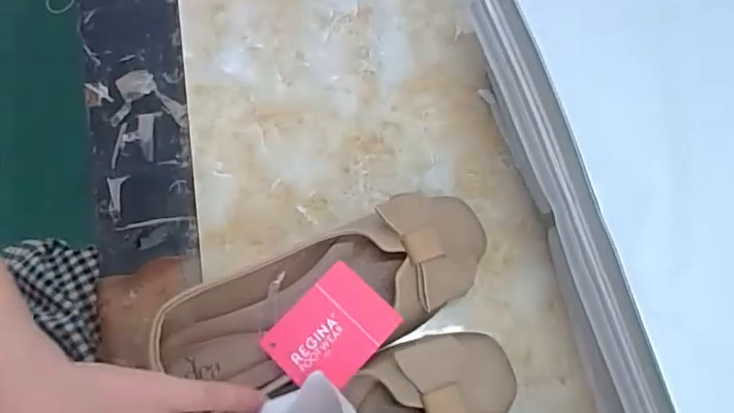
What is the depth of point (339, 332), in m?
0.353
